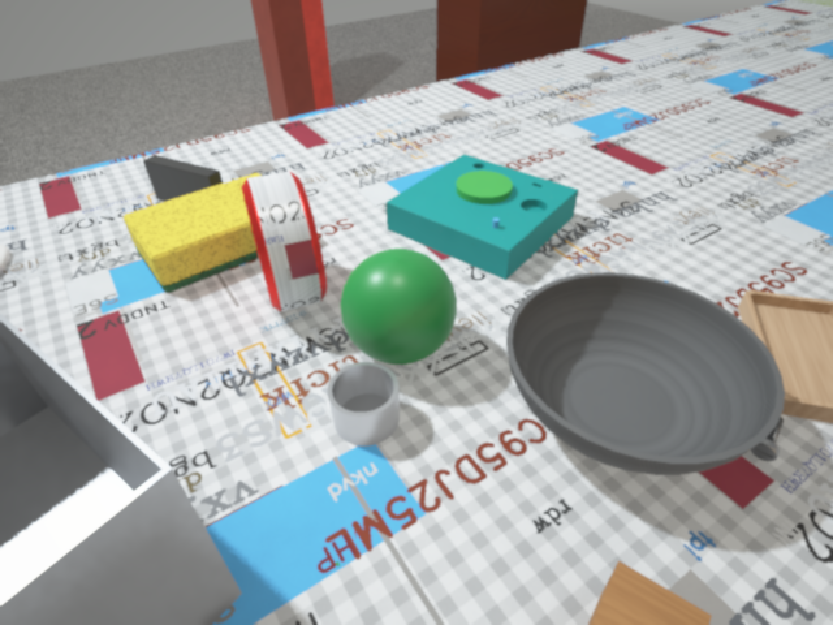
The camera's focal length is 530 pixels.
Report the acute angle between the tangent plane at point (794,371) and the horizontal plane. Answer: About 0°.
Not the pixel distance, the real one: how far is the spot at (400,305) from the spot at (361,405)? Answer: About 6.2 cm.
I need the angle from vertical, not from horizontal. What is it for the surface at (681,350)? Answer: About 44°.
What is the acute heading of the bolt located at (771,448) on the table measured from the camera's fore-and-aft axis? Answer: About 40°.
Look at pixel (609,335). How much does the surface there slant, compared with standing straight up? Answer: About 48°.
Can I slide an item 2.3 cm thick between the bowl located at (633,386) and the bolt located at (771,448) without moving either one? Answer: No.
